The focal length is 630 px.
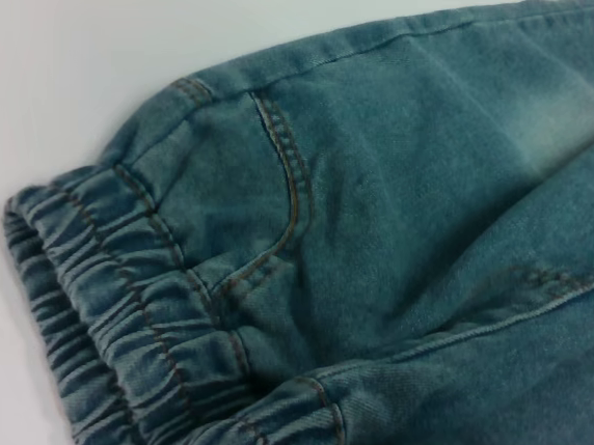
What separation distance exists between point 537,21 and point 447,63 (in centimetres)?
10.0

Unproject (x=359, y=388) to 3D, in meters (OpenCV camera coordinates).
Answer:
(0.022, 0.059, 0.225)

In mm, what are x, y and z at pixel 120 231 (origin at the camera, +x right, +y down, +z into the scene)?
(-64, 3, 232)

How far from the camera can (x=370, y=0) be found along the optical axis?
14.54 inches

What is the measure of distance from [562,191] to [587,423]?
105 mm

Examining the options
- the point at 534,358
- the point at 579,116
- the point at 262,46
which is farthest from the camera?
the point at 579,116

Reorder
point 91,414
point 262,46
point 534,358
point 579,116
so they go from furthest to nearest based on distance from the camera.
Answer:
point 579,116, point 262,46, point 534,358, point 91,414

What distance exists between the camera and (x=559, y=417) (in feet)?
0.87

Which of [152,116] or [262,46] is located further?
[262,46]

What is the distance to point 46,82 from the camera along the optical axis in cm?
26.3

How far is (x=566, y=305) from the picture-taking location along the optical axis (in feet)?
0.91

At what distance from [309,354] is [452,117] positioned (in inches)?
6.47

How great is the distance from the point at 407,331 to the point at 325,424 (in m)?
0.06

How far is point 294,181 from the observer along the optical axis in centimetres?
28.0

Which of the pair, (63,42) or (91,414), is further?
(63,42)

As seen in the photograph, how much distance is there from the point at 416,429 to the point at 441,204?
0.12 m

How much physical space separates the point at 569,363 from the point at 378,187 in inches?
4.46

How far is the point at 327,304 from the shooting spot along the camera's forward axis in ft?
0.82

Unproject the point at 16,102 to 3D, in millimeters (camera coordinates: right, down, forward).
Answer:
(-111, -48, 254)

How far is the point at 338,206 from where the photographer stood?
0.28 meters

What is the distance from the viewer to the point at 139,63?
28.5 centimetres

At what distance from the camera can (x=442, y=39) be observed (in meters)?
0.37

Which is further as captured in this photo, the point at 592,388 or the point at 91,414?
the point at 592,388
